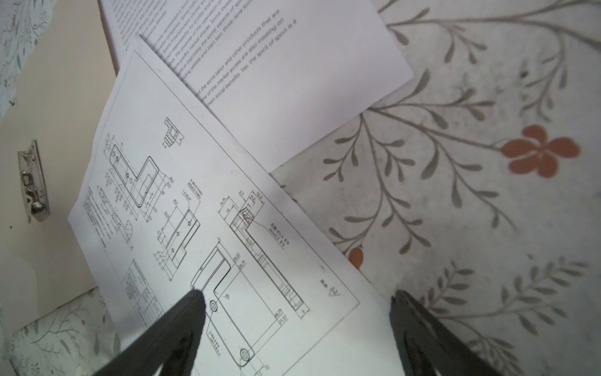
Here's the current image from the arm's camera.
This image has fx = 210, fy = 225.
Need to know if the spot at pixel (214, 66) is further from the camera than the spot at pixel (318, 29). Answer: Yes
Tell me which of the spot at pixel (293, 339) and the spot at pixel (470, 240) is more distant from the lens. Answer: The spot at pixel (293, 339)
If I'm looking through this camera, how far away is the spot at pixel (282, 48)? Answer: 0.122 meters
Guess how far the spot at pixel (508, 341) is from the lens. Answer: 0.081 meters
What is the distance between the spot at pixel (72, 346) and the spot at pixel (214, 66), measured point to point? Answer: 0.350 meters
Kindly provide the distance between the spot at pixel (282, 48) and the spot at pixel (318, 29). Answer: 0.022 meters
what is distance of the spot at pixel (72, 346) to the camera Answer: 0.251 meters
